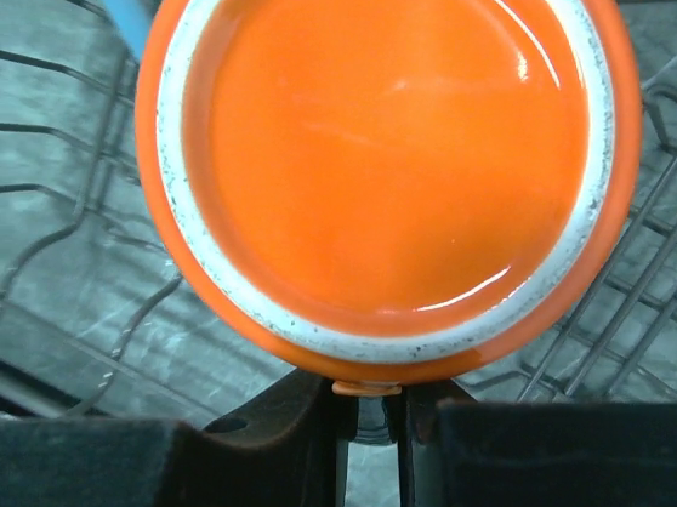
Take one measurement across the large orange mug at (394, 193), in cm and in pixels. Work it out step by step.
True span: about 8.8 cm
Edges: (146, 193), (632, 193)
Span in the image = 632 - 146 = 486 px
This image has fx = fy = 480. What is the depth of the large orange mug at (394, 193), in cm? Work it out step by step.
Depth = focal length * true span / span in the image = 480 * 8.8 / 486 = 8.7 cm
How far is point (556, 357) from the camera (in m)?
0.220
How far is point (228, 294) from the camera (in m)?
0.087
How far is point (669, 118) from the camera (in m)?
0.188
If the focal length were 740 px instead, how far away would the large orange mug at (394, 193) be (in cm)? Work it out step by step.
Depth = focal length * true span / span in the image = 740 * 8.8 / 486 = 13.4 cm
